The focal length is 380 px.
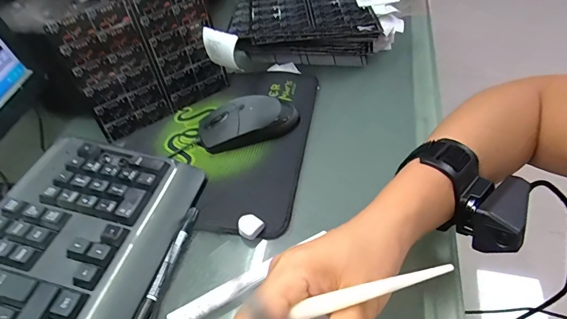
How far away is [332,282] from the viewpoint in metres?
0.214

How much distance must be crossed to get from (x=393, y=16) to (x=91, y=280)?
1.590 ft

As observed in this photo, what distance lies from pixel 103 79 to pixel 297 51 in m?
0.249

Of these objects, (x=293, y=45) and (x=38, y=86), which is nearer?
(x=38, y=86)

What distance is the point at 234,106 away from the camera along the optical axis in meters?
0.427

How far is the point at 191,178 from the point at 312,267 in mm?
213

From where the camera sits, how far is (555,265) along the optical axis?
538 mm

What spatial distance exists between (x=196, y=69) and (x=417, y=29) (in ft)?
1.103

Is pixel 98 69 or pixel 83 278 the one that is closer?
pixel 83 278

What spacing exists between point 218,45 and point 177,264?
249 millimetres

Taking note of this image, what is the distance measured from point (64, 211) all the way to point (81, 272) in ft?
0.226

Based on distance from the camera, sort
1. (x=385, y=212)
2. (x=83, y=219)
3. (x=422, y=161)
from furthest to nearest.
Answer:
(x=83, y=219)
(x=422, y=161)
(x=385, y=212)

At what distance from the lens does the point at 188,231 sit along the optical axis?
35.5 cm

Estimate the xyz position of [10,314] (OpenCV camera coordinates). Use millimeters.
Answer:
(-201, 114, 280)

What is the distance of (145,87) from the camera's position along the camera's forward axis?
44.6 cm

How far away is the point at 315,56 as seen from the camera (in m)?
0.526

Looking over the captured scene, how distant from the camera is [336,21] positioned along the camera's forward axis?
1.661 ft

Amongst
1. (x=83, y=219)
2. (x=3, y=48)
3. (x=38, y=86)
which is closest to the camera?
(x=83, y=219)

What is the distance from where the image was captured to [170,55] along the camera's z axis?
0.447 meters

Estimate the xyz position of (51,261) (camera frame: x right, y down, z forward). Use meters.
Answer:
(-0.189, 0.083, 0.311)

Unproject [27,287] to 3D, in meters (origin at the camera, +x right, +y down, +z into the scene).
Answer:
(-0.198, 0.099, 0.295)

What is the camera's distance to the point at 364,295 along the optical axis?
204 mm

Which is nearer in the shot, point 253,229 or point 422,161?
point 422,161
